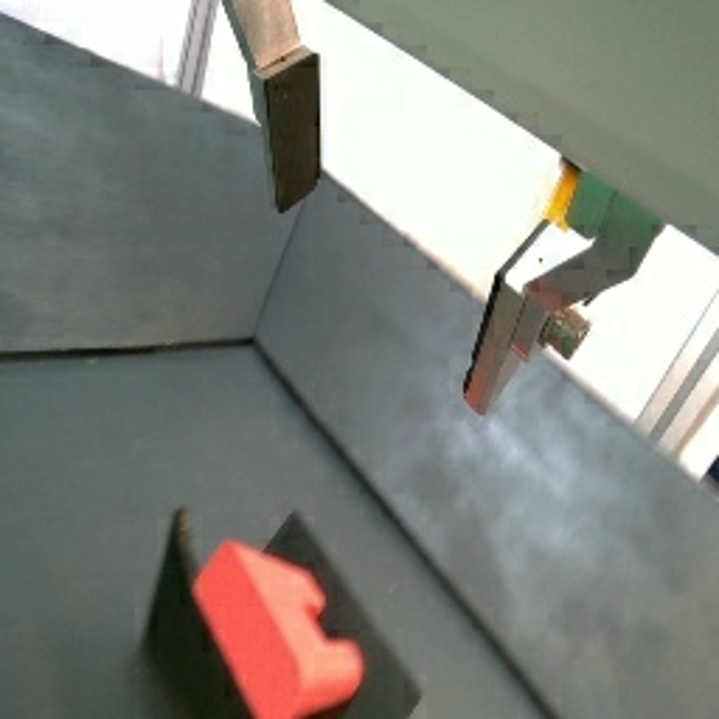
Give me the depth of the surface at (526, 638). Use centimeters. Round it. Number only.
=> 35
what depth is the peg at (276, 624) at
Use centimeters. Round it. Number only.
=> 18
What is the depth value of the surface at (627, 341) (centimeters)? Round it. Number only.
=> 49
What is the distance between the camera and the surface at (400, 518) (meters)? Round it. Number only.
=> 0.40
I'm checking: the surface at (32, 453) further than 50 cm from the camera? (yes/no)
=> no
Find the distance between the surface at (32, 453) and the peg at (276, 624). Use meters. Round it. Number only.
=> 0.21
